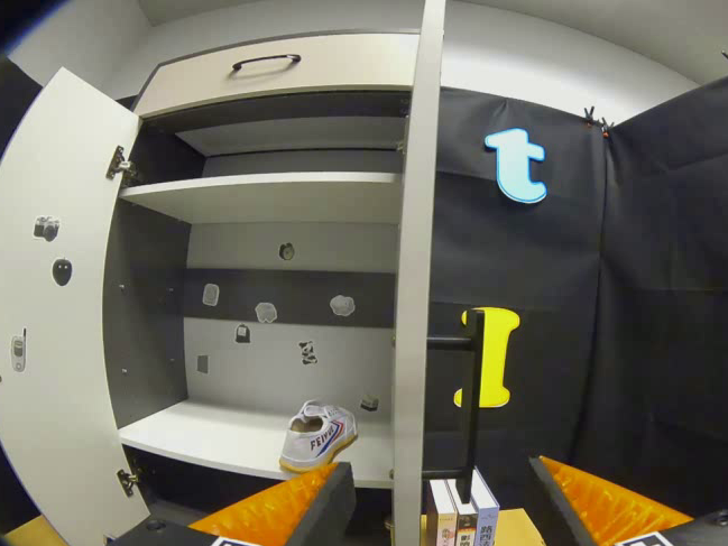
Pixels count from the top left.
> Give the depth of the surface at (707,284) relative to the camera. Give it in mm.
550 millimeters
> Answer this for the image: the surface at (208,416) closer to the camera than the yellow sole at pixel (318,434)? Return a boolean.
false
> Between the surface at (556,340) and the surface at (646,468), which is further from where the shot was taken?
the surface at (556,340)
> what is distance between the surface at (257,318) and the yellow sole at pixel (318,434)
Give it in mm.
356 millimeters
